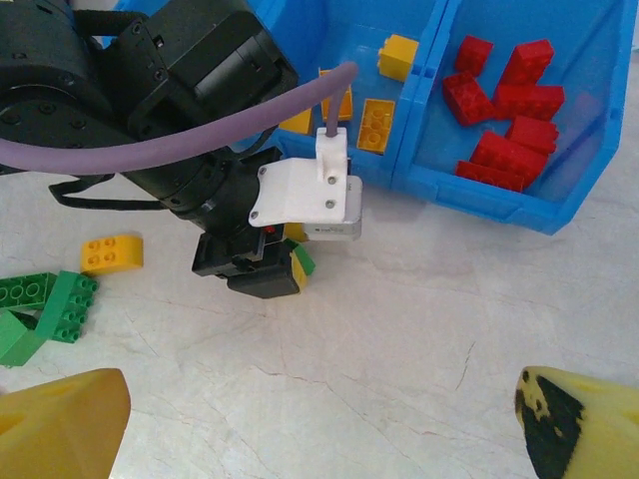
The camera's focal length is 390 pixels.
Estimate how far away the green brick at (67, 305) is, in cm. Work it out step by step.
Physical size ≈ 6.3 cm
Edge pixels: (55, 340), (79, 273)
Apparent size = √((79 − 55)² + (340 − 273)²) = 71 px
Depth = focal length × physical size / apparent size = 390 × 6.3 / 71 = 34.6 cm
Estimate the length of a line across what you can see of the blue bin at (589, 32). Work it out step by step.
Physical size ≈ 15.4 cm
Edge pixels: (424, 75), (621, 124)
Apparent size = √((621 − 424)² + (124 − 75)²) = 203 px
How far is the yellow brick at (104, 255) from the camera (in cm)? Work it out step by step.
Physical size ≈ 5.6 cm
Edge pixels: (82, 259), (141, 249)
Apparent size = √((141 − 82)² + (259 − 249)²) = 60 px
Depth = focal length × physical size / apparent size = 390 × 5.6 / 60 = 36.4 cm
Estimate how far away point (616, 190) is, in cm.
38.7
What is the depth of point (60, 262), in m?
0.408
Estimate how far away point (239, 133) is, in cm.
13.9
